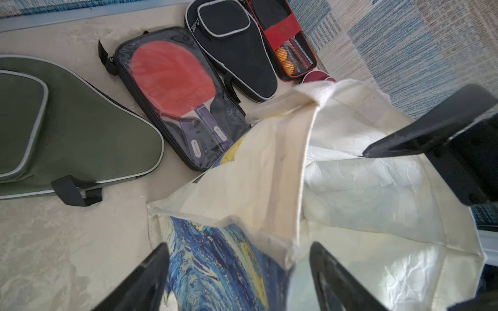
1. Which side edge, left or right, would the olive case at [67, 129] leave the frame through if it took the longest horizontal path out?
right
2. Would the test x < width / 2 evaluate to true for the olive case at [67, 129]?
yes
